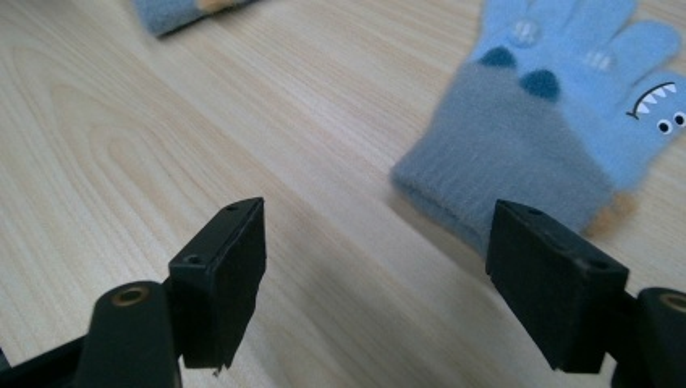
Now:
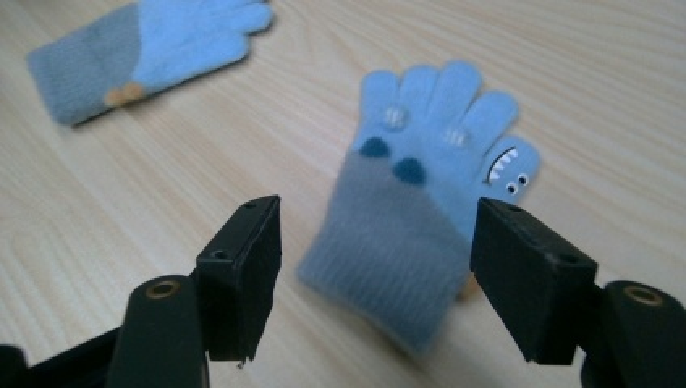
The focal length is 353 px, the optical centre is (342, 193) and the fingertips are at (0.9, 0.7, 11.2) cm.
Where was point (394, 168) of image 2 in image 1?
[521, 81]
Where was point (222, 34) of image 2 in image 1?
out of view
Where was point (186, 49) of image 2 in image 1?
out of view
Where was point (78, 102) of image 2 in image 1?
[170, 6]
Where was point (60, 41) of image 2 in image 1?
out of view
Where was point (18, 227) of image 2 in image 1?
[113, 133]
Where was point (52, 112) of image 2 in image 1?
[143, 15]
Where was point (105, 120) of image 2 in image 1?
[194, 30]
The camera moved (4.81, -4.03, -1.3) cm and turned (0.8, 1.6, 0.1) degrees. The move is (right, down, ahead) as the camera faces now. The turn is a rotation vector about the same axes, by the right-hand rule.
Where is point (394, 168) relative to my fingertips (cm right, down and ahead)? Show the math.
Match in image 1: (521, 81)
Lens distortion: small
With the camera's turn undone = (521, 81) rotated by (-0.8, -1.6, -0.1) degrees = (508, 88)
Shift in x = 508 - 394 = 114 px
Pixels from centre = 508 - 342 = 166 px
Depth = (focal length × move right - pixels from centre × move ahead) / shift = (353 × 4.81 - 166 × (-1.3)) / 114 = (1697.93 - (-215.8)) / 114 = 1913.73 / 114 = 16.8 cm
Right of the camera = (x - centre x) × depth / focal length = (394 - 342) × 16.8 / 353 = 2.5 cm
Down from the camera = (y - centre y) × depth / focal length = (168 - 193) × 16.8 / 353 = -1.2 cm
From the fingertips = (right, down, depth) - fingertips = (2.5, -1.2, 16.8) - (0.9, 0.7, 11.2) = (1.6, -1.9, 5.6) cm
Is that point where the fingertips would close? no
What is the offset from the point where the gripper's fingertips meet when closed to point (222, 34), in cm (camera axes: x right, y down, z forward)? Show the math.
Match in image 1: out of view, so can't triangulate
Estimated depth ≈ 19.6 cm
Right of the camera = (x - centre x) × depth / focal length = (222 - 342) × 19.6 / 353 = -6.7 cm
Down from the camera = (y - centre y) × depth / focal length = (34 - 193) × 19.6 / 353 = -8.8 cm
From the fingertips = (right, down, depth) - fingertips = (-6.7, -8.8, 19.6) - (0.9, 0.7, 11.2) = (-7.6, -9.5, 8.4) cm
Is that point where the fingertips would close? no
